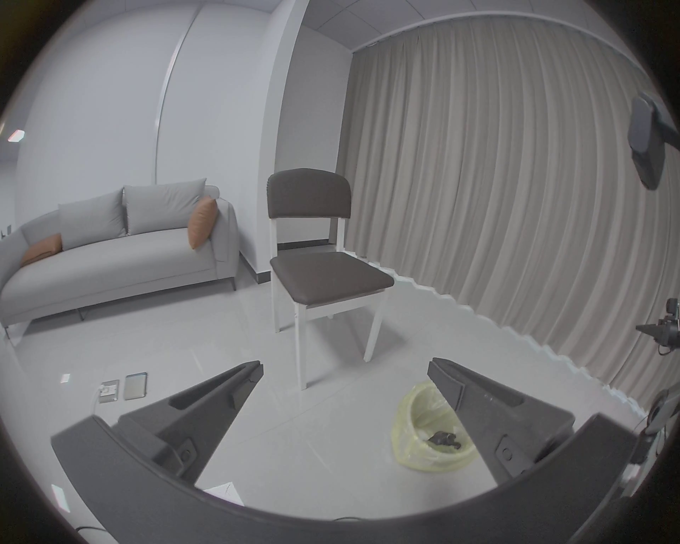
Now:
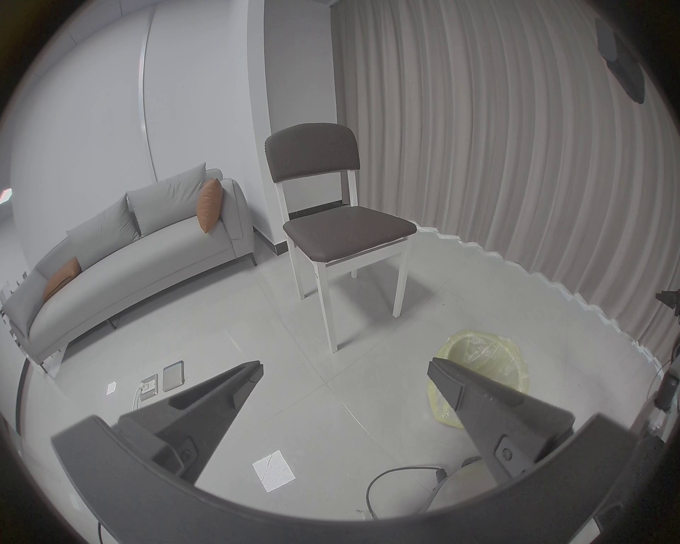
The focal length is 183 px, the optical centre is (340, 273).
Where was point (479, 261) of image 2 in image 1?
[451, 313]
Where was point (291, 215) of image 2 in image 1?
[279, 247]
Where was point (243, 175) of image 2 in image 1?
[239, 200]
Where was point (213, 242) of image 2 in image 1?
[198, 259]
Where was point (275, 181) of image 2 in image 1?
[270, 217]
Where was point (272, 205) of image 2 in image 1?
[262, 236]
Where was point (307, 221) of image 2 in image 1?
[294, 260]
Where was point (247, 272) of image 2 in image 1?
[225, 296]
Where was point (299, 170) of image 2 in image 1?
[294, 211]
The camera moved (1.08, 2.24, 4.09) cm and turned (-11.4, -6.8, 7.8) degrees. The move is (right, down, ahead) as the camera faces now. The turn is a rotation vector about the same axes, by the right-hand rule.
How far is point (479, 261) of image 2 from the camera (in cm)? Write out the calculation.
Same point in image 1: (451, 313)
Lens distortion: too large to triangulate
Depth ≈ 115.5 cm
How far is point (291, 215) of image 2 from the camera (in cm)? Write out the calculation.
Same point in image 1: (279, 247)
Lens distortion: small
Corrected for the turn = (279, 247) rotated by (11.4, 6.8, -7.8) degrees = (295, 217)
Shift in x = 295 - 291 = 4 px, too small to triangulate
Depth ≈ 210.6 cm
